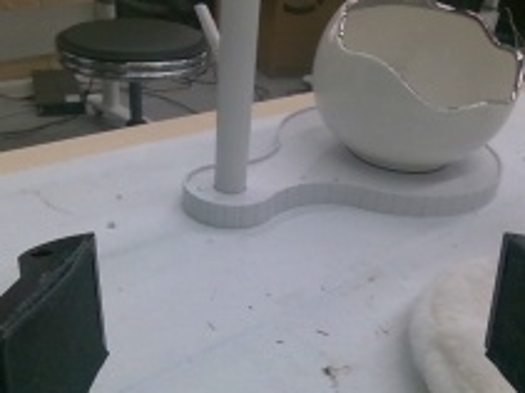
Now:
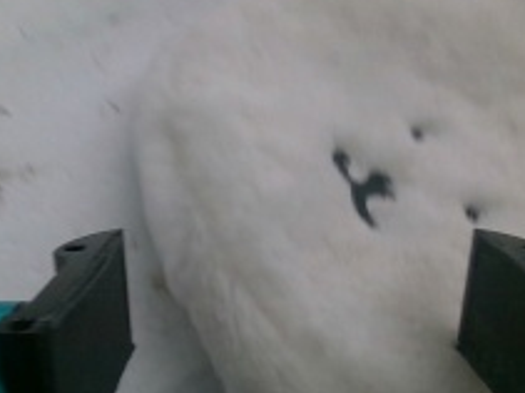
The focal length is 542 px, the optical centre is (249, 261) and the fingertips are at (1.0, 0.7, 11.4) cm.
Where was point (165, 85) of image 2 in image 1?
[429, 320]
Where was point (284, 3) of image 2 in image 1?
[488, 272]
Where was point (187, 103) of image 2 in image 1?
[448, 331]
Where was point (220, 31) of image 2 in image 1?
[456, 290]
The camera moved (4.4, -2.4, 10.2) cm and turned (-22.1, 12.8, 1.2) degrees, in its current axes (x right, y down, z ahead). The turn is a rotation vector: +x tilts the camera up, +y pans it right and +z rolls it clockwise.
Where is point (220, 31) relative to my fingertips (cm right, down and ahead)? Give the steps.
Same point in image 1: (456, 290)
Lens distortion: small
Corrected for the turn = (456, 290) rotated by (22.1, -12.8, -1.2) degrees = (331, 75)
Parallax in x = 331 − 220 = 111 px
Pixels from centre = 331 − 249 = 82 px
Depth = (focal length × move right − pixels from centre × move ahead) / parallax = (542 × 4.4 − 82 × 10.2) / 111 = (2384.8 − 836.4) / 111 = 1548.4 / 111 = 13.9 cm
Right of the camera = (x − centre x) × depth / focal length = (220 − 249) × 13.9 / 542 = -0.7 cm
Down from the camera = (y − centre y) × depth / focal length = (31 − 261) × 13.9 / 542 = -5.9 cm
From the fingertips = (right, down, depth) − fingertips = (-0.7, -5.9, 13.9) − (1.0, 0.7, 11.4) = (-1.7, -6.6, 2.5) cm
Is that point where the fingertips would close? no
